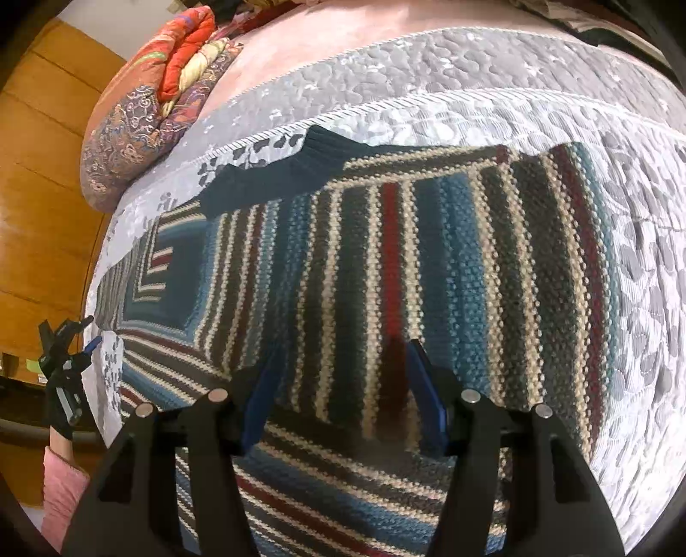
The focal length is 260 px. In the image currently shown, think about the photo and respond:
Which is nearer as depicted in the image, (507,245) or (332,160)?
(507,245)

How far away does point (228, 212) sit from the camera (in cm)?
23.4

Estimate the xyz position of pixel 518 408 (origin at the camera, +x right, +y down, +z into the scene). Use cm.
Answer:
(8.1, 5.9, 9.2)

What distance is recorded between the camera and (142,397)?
249 millimetres

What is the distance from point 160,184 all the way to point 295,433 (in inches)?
19.52

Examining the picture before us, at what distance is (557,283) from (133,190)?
0.822 metres

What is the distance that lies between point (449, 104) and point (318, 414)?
0.834 ft

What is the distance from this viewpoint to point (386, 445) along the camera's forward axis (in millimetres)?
125

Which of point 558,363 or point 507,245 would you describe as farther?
point 507,245

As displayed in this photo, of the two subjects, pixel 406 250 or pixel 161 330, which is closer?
pixel 406 250

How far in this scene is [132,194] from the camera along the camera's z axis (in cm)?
49.6

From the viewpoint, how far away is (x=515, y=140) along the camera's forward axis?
0.467ft

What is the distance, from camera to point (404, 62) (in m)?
0.209

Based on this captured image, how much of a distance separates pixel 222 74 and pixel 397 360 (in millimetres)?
763

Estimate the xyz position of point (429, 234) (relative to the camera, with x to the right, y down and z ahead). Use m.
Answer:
(0.047, -0.026, 0.138)

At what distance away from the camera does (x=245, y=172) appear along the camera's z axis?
9.86 inches

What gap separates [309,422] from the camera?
0.488 ft

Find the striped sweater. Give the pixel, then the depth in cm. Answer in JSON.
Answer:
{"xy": [428, 256], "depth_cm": 13.5}
